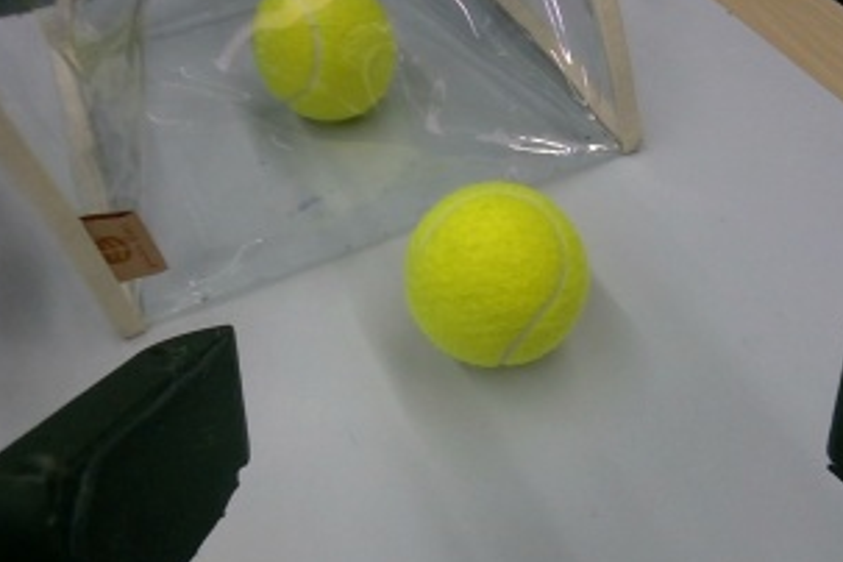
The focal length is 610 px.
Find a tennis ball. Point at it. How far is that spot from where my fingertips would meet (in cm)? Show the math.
Where the fingertips would meet: pixel (533, 346), depth ≈ 11.2 cm
Tennis ball: pixel (496, 268), depth ≈ 19.1 cm
Forward = object depth − fingertip depth = 19.1 − 11.2 = 7.9 cm
Right of the fingertips ≈ -0.5 cm
Down from the fingertips ≈ -2.0 cm
Distance = √(forward² + right² + down²) = √(7.9² + (-0.5)² + (-2.0)²) = 8.2 cm
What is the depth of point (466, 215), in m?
0.20
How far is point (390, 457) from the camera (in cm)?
22.1
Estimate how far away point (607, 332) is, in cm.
24.8
